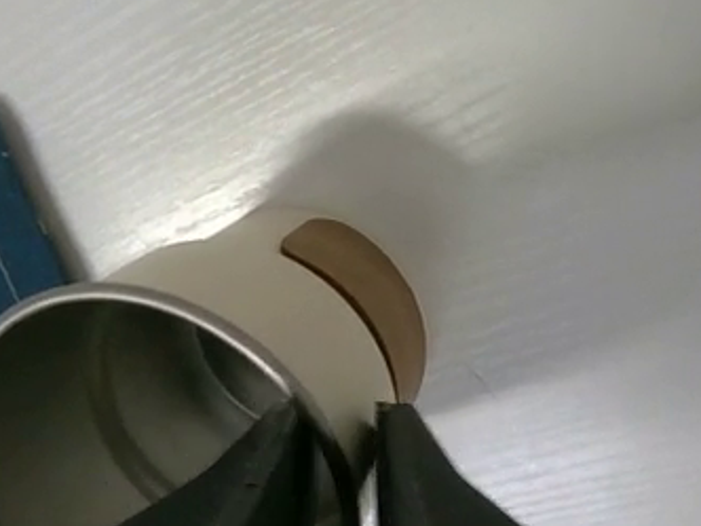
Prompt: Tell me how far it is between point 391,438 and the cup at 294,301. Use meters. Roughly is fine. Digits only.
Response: 0.04

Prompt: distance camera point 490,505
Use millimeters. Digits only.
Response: 94

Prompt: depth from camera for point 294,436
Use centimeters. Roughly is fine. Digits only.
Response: 13

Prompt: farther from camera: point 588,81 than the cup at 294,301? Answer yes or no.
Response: Yes.

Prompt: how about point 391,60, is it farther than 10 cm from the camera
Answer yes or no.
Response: Yes.

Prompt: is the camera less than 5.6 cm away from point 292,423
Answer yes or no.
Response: No.

